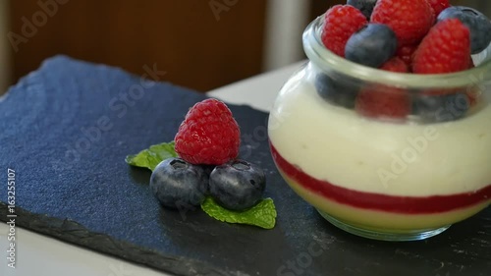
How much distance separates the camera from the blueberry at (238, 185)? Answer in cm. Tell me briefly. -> The distance between the lens and the blueberry at (238, 185) is 39.0cm.
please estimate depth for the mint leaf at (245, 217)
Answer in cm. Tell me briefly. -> The camera is separated from the mint leaf at (245, 217) by 39.5cm.
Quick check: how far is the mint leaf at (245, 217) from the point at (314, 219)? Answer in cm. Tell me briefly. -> The mint leaf at (245, 217) and the point at (314, 219) sit about 2.2cm from each other.
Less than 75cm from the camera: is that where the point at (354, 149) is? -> yes
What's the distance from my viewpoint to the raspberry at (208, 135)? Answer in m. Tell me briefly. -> The depth of the raspberry at (208, 135) is 0.396m.
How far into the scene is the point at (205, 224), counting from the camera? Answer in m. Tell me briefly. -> Relative to the camera, the point at (205, 224) sits at a depth of 0.394m.
